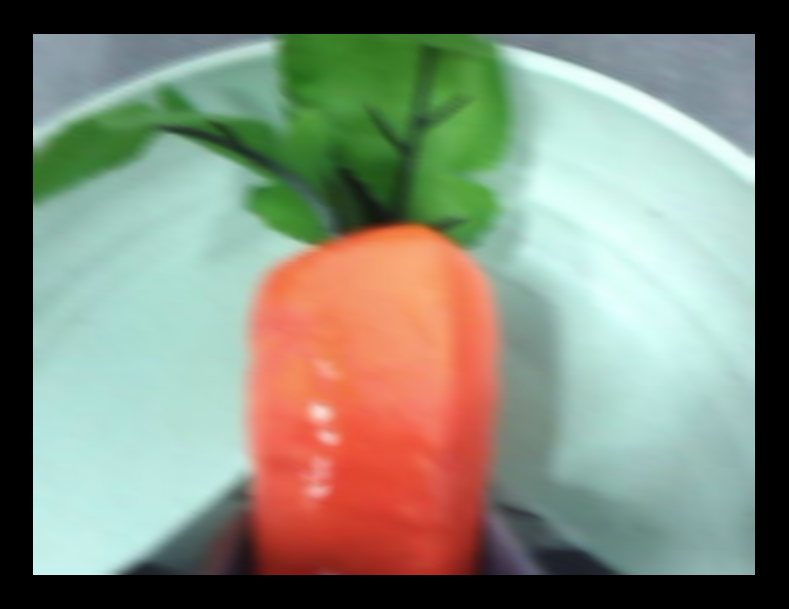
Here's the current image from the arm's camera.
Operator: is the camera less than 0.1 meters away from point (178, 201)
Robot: no
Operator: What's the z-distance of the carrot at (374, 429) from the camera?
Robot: 0.099 meters
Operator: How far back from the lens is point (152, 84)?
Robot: 0.152 meters
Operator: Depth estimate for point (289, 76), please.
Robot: 0.130 meters
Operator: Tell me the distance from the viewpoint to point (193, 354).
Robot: 0.158 meters
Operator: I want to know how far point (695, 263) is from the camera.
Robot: 0.137 meters
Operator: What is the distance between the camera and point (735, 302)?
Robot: 0.135 meters
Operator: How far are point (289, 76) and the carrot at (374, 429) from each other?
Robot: 0.064 meters
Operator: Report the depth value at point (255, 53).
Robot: 0.148 meters
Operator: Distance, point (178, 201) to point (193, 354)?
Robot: 0.037 meters
